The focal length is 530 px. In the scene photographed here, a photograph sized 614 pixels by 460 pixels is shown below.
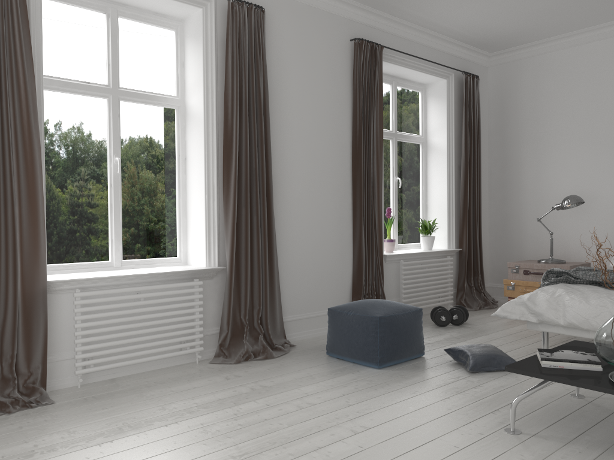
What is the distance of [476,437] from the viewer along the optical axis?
8.14ft

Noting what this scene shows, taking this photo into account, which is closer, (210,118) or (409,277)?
(210,118)

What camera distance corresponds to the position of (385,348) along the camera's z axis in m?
3.62

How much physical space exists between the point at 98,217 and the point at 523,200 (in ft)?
15.6

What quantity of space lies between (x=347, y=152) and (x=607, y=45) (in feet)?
10.1

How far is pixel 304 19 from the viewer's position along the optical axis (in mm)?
4587

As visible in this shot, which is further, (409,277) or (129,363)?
(409,277)

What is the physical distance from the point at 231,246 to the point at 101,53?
1664 mm

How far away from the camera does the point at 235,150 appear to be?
3.95 m

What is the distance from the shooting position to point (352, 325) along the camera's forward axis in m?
3.72

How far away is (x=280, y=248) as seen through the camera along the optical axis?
14.5 ft

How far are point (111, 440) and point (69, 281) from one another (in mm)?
1150

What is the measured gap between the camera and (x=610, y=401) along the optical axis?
2.95 metres

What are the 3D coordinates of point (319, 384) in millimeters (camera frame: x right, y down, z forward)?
(80, 962, 3300)

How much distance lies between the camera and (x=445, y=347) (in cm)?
422

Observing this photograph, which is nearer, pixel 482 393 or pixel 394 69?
pixel 482 393

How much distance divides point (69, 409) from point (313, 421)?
4.41 ft

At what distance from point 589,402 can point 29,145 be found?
3.46 metres

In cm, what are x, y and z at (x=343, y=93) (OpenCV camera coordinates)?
(34, -126, 491)

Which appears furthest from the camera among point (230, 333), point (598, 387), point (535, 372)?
point (230, 333)

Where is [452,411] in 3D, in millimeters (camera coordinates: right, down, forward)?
(772, 963, 2824)

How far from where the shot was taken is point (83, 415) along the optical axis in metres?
2.81

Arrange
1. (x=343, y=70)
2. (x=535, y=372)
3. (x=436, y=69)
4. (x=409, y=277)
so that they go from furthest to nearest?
(x=436, y=69)
(x=409, y=277)
(x=343, y=70)
(x=535, y=372)
